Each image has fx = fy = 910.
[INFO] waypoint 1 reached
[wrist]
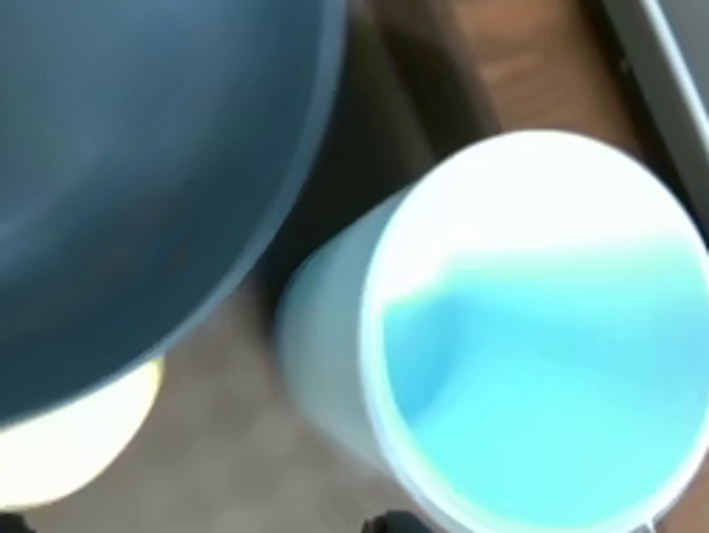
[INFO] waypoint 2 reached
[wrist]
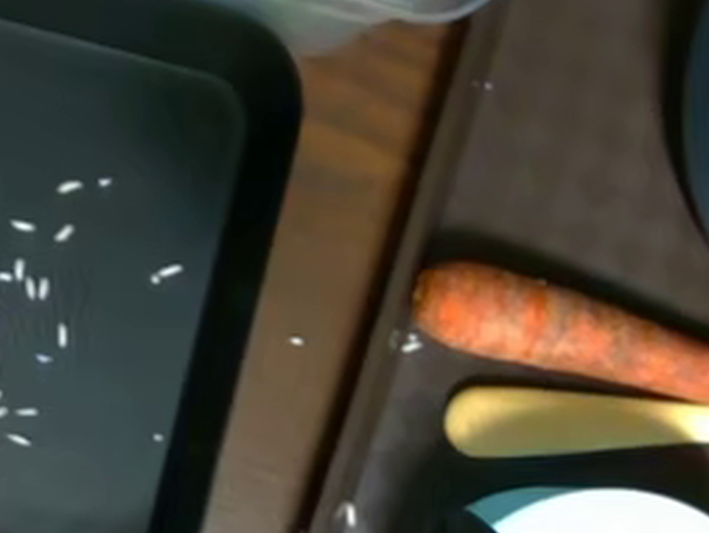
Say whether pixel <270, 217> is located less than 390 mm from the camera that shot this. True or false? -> true
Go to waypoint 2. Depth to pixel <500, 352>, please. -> Close to 286 mm.
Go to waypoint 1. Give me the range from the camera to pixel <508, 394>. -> Its depth is about 213 mm.
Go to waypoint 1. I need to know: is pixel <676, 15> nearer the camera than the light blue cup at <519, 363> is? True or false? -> false
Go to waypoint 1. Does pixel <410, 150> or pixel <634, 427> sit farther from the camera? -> My answer is pixel <410, 150>.
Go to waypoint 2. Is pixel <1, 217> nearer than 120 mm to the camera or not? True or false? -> false
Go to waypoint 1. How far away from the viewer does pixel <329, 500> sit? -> I'd say 246 mm.
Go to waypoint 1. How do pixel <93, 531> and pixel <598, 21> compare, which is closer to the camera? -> Pixel <93, 531> is closer to the camera.
